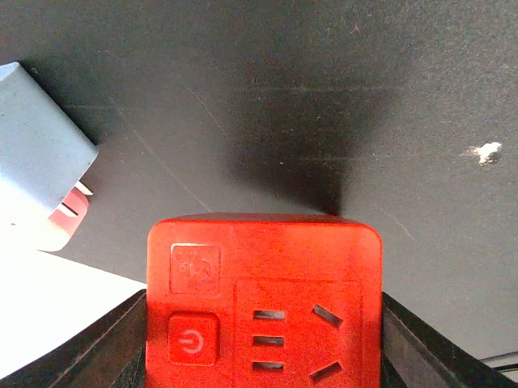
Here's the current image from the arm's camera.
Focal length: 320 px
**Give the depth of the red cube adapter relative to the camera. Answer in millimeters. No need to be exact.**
77 mm

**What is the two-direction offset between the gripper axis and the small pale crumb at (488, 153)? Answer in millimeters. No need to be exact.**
Right: 65 mm; up: 43 mm

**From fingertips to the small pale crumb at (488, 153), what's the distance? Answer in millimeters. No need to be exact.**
80 mm

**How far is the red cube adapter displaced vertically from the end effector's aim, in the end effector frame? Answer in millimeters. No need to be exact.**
Up: 15 mm

